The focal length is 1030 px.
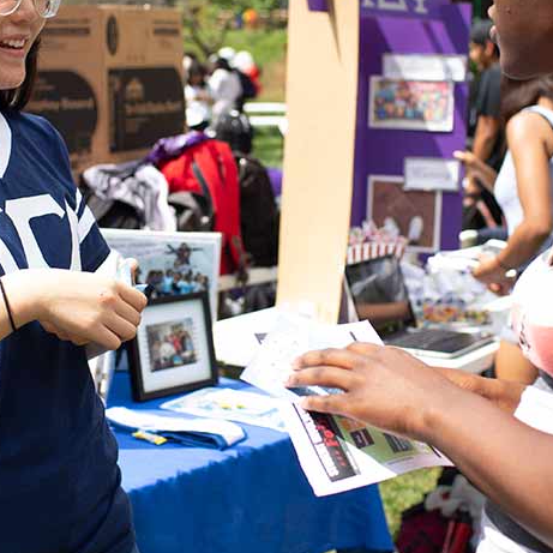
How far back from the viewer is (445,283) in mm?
3932

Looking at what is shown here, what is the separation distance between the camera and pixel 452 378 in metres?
1.38

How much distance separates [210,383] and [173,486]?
630 mm

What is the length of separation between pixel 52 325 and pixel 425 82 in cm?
289

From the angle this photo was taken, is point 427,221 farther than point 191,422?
Yes

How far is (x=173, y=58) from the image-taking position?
15.5 feet

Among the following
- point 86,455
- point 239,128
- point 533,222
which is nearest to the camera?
point 86,455

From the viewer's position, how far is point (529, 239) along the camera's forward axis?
3.48 m

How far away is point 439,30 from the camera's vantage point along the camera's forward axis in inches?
159

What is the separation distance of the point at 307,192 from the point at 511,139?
749 mm

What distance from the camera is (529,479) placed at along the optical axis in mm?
990

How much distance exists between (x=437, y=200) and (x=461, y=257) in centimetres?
30

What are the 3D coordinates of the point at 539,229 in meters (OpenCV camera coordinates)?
(0.89, -0.16, 3.47)

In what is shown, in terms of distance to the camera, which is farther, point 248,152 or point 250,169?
point 248,152

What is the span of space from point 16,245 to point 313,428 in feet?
1.89

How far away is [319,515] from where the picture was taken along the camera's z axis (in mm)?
3053

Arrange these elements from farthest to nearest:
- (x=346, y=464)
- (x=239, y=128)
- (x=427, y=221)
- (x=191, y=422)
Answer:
(x=239, y=128), (x=427, y=221), (x=191, y=422), (x=346, y=464)

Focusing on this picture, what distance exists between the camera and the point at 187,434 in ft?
8.83

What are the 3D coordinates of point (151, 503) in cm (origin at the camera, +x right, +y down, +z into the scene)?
(-29, 53, 243)

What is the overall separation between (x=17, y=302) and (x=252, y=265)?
388 centimetres

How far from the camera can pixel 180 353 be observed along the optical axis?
9.92 feet

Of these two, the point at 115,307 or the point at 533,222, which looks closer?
the point at 115,307

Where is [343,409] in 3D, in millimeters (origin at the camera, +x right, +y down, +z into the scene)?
(75, 148, 1154)
